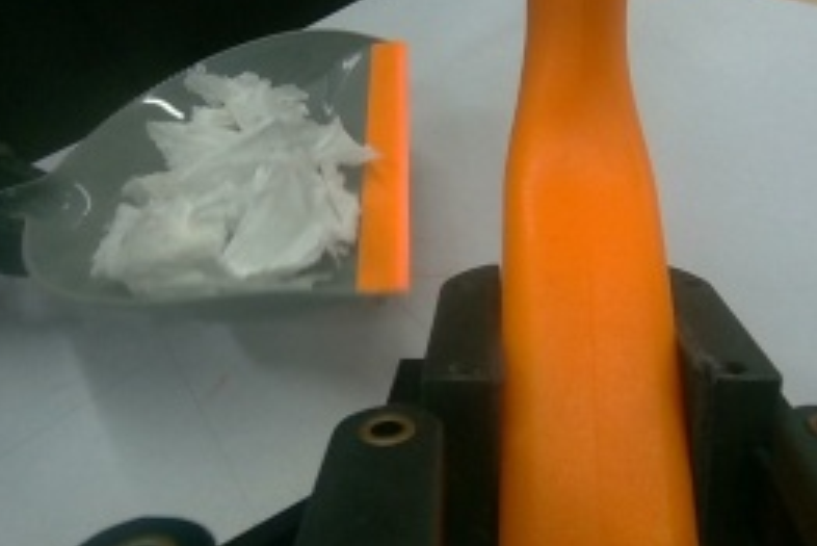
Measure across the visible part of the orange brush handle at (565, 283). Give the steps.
Actual size ≈ 2.1 cm
Opposite edges: (506, 283), (665, 283)
Apparent size = 665 - 506 = 159 px
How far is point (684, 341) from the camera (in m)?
0.084
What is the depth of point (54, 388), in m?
0.302
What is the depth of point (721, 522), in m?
0.079
